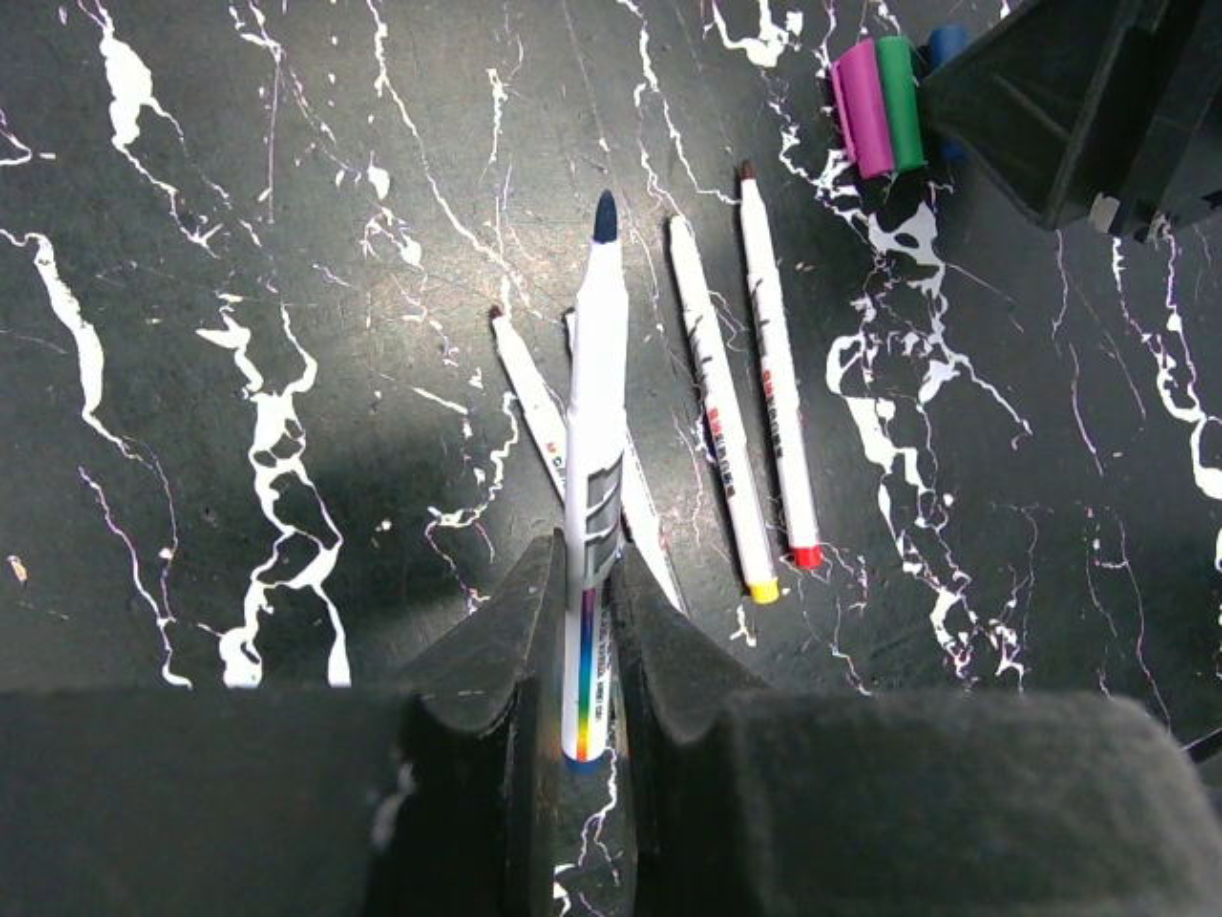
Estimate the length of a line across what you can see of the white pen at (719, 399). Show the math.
True size ~ 12.9 cm
Endpoints: (677, 216), (767, 603)
Size in the image = sqrt((767 - 677)**2 + (603 - 216)**2) = 397 px
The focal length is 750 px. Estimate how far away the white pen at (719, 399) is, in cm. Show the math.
Distance from the camera = focal length * true size / size in the image = 750 * 12.9 / 397 = 24.4 cm
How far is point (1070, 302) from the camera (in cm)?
28.0
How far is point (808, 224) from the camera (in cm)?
25.2
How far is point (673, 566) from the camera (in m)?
0.250
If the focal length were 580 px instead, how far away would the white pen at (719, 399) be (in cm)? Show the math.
Distance from the camera = focal length * true size / size in the image = 580 * 12.9 / 397 = 18.8 cm
